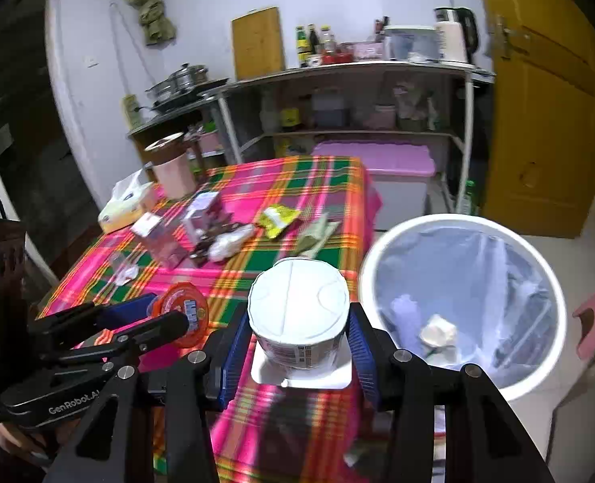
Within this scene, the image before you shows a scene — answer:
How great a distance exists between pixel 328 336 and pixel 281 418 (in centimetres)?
11.0

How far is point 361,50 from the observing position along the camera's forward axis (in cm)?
88.8

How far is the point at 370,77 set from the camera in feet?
3.41

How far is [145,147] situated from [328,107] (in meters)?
1.13

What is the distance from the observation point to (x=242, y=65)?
1128mm

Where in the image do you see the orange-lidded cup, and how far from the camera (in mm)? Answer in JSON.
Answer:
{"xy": [196, 302], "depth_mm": 162}

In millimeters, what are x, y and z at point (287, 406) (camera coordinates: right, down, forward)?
(-7, 125, 156)

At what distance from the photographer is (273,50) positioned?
102.7 cm

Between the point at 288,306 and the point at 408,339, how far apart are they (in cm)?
24.5

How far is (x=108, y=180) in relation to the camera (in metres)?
1.12

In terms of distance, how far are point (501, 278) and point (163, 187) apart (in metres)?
0.64

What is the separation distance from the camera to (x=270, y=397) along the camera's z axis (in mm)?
164

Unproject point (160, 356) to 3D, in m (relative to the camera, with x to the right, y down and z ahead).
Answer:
(-0.135, 0.113, 0.197)

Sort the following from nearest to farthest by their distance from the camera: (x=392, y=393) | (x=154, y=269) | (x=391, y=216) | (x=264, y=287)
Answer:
(x=392, y=393) → (x=264, y=287) → (x=154, y=269) → (x=391, y=216)

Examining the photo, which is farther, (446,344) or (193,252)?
(193,252)

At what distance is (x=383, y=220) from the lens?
101.0 centimetres

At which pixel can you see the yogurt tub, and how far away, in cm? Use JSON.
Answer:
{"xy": [299, 311], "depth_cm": 10.4}

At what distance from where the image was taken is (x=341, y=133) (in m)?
1.18

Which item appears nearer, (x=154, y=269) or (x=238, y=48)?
(x=154, y=269)
